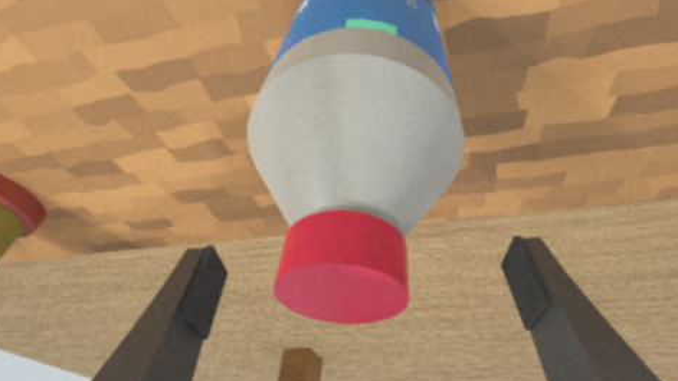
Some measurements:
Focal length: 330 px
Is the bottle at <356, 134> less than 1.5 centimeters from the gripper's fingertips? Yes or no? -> no
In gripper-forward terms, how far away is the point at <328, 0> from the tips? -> approximately 6.3 centimeters
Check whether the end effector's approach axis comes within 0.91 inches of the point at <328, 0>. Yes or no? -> no
